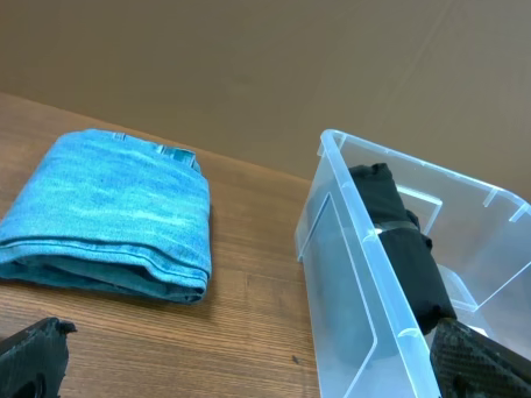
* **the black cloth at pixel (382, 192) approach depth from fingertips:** 25.9 cm
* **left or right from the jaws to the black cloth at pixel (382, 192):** right
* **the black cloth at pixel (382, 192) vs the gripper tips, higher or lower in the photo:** higher
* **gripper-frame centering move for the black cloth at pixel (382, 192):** right 12.4 cm; down 7.7 cm
